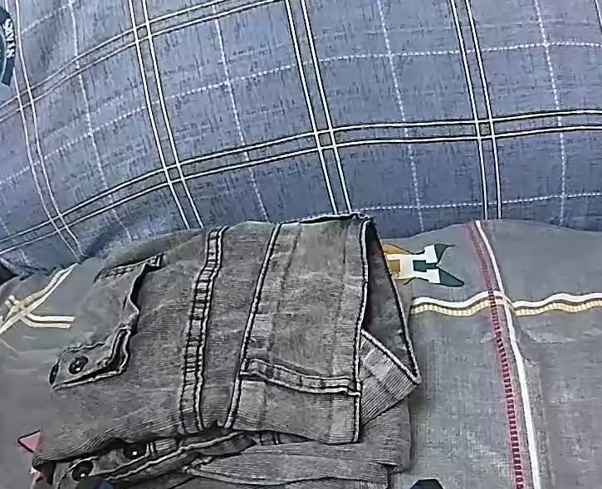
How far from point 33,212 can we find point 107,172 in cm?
11.3

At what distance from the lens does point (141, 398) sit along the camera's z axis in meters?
0.255

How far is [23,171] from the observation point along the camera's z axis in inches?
20.83

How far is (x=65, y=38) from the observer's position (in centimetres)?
49.0

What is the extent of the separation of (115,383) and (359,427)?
0.141 m

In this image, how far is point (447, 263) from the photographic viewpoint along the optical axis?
0.439 meters

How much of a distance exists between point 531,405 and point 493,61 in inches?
12.87

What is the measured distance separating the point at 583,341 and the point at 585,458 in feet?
0.326

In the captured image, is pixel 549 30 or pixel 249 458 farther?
pixel 549 30

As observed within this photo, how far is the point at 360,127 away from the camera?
19.23 inches

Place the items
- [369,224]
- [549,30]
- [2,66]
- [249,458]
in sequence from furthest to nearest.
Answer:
[2,66] → [549,30] → [369,224] → [249,458]

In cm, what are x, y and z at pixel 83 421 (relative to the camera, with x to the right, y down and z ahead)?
(-12.4, 9.8, 25.9)

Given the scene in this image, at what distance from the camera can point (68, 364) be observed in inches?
11.61

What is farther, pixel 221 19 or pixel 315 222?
pixel 221 19

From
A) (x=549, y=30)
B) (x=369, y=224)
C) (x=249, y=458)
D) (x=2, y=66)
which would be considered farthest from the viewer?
(x=2, y=66)

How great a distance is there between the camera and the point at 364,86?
0.478 meters

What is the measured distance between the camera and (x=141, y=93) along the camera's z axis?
1.639 feet

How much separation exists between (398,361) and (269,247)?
12.7 cm

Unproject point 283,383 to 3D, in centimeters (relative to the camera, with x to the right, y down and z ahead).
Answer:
(-0.9, 7.5, 26.7)

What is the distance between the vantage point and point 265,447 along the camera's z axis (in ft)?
0.872

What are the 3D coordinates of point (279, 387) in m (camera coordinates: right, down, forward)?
(-0.011, 0.077, 0.267)

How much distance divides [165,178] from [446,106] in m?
0.291

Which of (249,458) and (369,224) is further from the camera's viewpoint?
(369,224)
